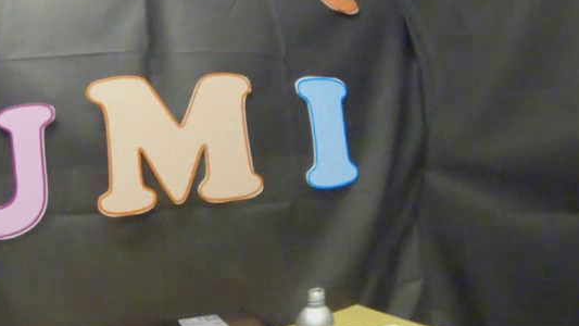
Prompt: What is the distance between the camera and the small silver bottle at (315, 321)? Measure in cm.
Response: About 49.5 cm

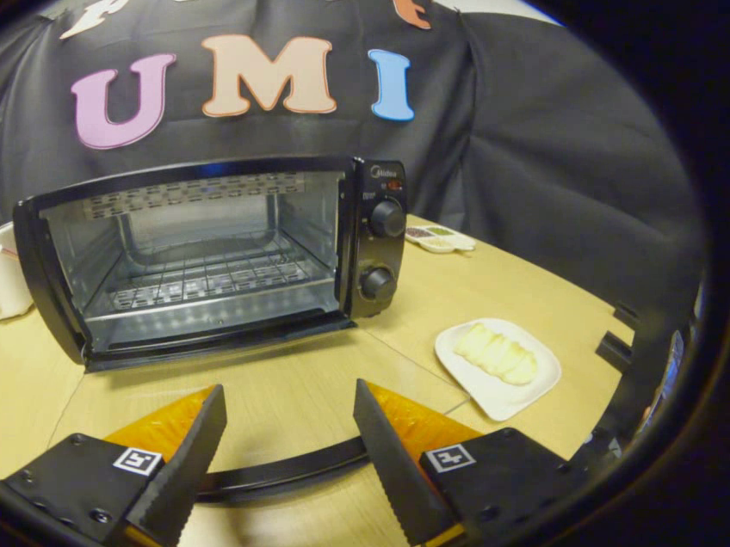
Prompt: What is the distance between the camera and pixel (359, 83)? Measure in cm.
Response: About 63.4 cm

